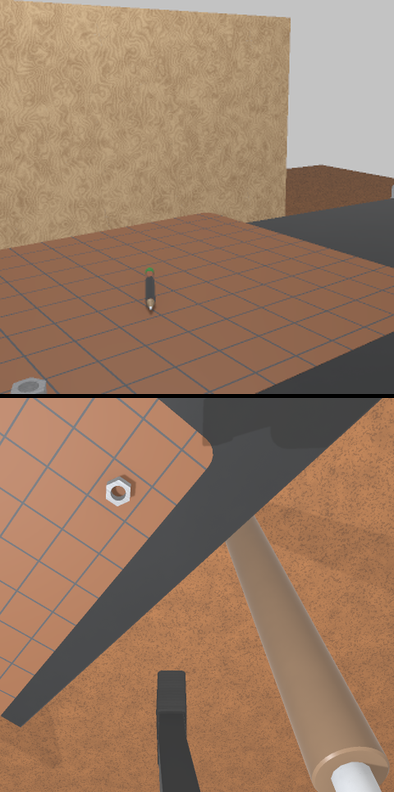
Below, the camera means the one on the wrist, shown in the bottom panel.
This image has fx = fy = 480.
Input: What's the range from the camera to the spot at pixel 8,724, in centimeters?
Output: 164.2 centimeters
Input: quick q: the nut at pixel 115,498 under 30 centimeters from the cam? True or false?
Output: False
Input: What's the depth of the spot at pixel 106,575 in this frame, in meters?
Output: 0.434 meters
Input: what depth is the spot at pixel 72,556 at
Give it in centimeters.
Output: 42.0 centimeters
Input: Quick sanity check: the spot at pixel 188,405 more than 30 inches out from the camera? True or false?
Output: False
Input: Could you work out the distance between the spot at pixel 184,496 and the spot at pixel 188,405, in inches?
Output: 2.8 inches
